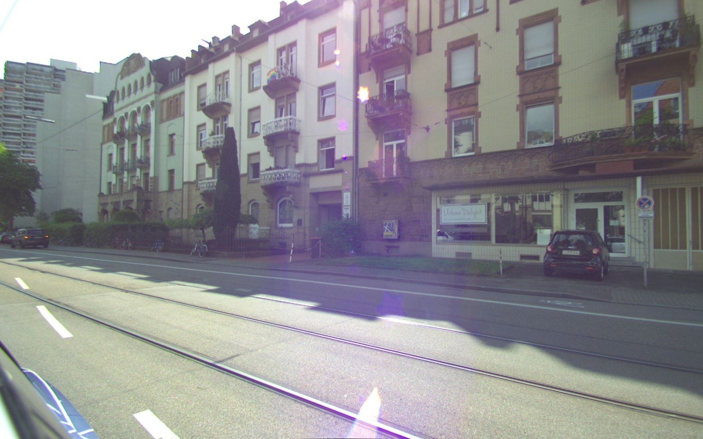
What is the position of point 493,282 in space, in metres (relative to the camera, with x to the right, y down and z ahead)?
(4.61, 1.96, 11.42)

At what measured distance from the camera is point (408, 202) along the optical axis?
1996 cm

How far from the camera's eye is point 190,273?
1410cm

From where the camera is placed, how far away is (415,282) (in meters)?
11.8

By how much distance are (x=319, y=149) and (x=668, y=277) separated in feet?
61.2

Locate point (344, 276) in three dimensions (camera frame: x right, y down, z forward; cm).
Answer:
(-5, 206, 1335)

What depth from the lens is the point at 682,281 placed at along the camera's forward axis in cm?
1086

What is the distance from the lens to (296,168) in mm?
24790

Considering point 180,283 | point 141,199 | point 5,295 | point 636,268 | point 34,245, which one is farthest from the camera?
point 141,199

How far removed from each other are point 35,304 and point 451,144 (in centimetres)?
1720

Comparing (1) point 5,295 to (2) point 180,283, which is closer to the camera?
(1) point 5,295

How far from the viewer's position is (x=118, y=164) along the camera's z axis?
42.4 m

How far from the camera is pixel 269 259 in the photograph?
20419 mm

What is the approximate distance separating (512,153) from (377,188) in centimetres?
737

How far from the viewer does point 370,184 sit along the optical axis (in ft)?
67.2

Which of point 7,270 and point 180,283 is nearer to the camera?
point 180,283

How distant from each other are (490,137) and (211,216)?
1653 centimetres

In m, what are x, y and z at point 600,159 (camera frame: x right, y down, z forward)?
(9.81, -2.20, 14.10)

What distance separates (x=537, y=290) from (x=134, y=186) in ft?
139

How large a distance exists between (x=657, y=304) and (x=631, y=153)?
7.33 m

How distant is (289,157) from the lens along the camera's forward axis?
25.6 meters

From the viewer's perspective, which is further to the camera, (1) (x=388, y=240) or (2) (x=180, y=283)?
(1) (x=388, y=240)

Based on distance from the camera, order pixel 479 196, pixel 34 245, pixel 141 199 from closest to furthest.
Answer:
pixel 479 196 < pixel 34 245 < pixel 141 199
